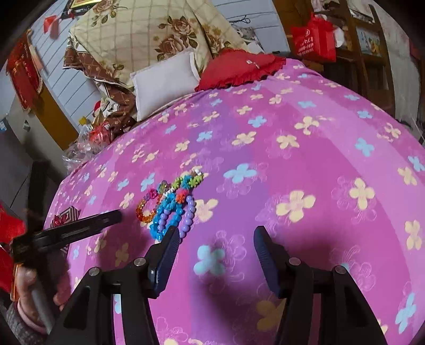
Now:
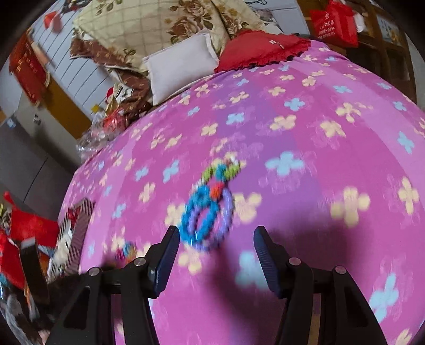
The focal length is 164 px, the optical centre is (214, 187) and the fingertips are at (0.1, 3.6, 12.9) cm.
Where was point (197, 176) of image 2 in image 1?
[168, 185]
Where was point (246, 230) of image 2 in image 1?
[205, 228]
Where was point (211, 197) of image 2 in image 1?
[176, 202]
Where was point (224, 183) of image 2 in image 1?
[188, 190]
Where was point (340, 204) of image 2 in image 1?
[286, 204]
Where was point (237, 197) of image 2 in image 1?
[198, 201]
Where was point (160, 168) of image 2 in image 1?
[138, 180]
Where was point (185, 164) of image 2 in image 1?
[159, 175]
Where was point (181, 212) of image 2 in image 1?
[153, 216]
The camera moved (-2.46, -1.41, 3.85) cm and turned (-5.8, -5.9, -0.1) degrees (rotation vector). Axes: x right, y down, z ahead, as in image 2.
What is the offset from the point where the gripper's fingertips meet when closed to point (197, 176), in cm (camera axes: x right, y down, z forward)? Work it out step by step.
Match in image 1: (168, 185)
Lens distortion: too large to triangulate
Depth by eye ≈ 23.8 cm
Right of the camera = (x - centre x) · depth / focal length = (197 - 214) · 23.8 / 164 = -2.5 cm
Down from the camera = (y - centre y) · depth / focal length = (176 - 187) · 23.8 / 164 = -1.6 cm
Offset = (right, down, depth) - fingertips = (-2.5, -1.6, 23.8) - (0.1, 3.6, 12.9) = (-2.6, -5.2, 10.9) cm
Between the fingers? no
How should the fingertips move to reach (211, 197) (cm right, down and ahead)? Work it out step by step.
Match in image 1: (176, 202)
Lens distortion: small
Without the rotation = (176, 202) rotated by (5.8, 5.9, 0.1) degrees = (194, 185)
Disparity in x = 194 - 211 = -17 px
Pixels from centre = 194 - 214 = -20 px
Depth = (focal length · move right - pixels from centre · move ahead) / disparity = (164 · (-2.46) - (-20) · 3.85) / (-17) = (-403.44 - (-77)) / (-17) = -326.44 / (-17) = 19.2 cm
Right of the camera = (x - centre x) · depth / focal length = (211 - 214) · 19.2 / 164 = -0.4 cm
Down from the camera = (y - centre y) · depth / focal length = (197 - 187) · 19.2 / 164 = 1.2 cm
Offset = (right, down, depth) - fingertips = (-0.4, 1.2, 19.2) - (0.1, 3.6, 12.9) = (-0.5, -2.4, 6.3) cm
Between the fingers? no
